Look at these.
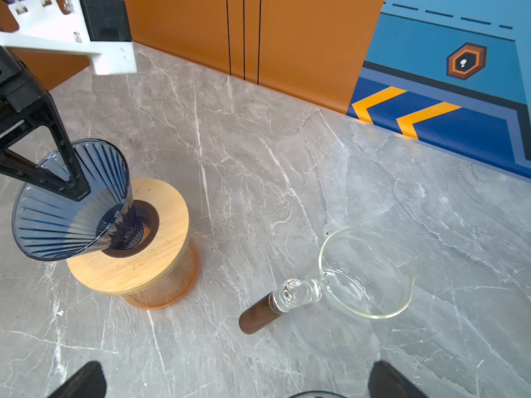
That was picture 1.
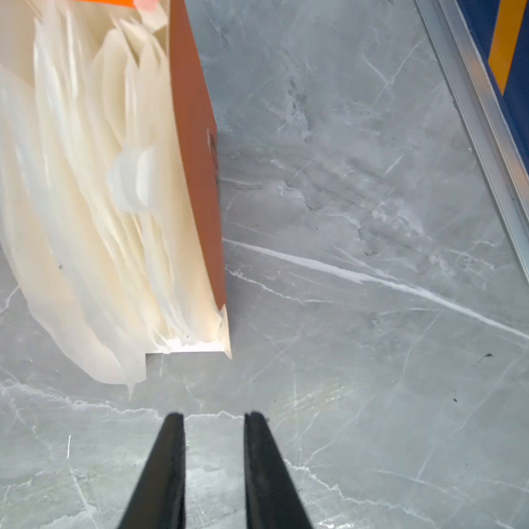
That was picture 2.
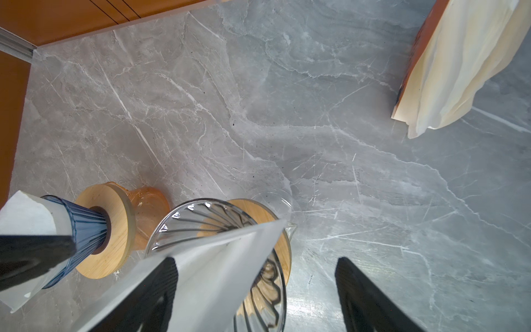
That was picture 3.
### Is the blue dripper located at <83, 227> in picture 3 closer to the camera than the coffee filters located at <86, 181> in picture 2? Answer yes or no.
No.

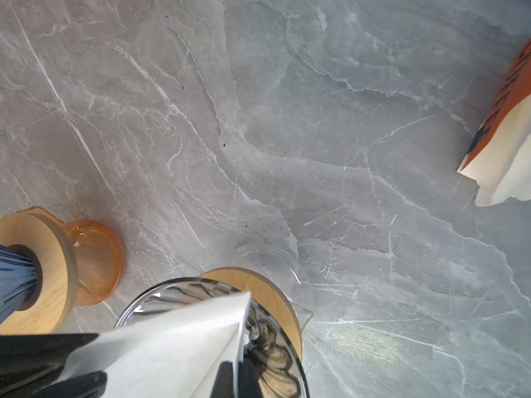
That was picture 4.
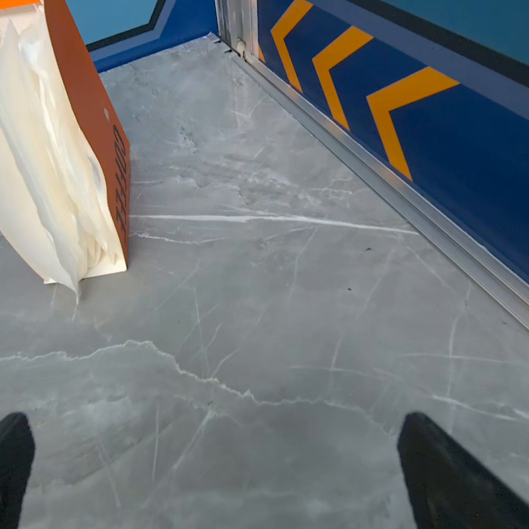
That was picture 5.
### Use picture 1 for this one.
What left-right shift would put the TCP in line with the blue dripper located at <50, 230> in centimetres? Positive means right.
-15.8

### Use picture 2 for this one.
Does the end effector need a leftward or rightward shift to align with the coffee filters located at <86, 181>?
left

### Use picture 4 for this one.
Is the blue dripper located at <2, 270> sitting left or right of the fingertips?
left

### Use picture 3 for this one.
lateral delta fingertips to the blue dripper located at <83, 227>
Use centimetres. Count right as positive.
-20.1

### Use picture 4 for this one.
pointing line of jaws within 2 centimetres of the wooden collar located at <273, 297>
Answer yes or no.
No.

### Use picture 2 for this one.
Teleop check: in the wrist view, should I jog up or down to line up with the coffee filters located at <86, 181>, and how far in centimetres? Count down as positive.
-4.9

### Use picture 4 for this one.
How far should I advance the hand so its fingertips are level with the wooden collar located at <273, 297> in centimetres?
7.6

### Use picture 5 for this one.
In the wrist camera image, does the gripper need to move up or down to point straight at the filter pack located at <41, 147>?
up

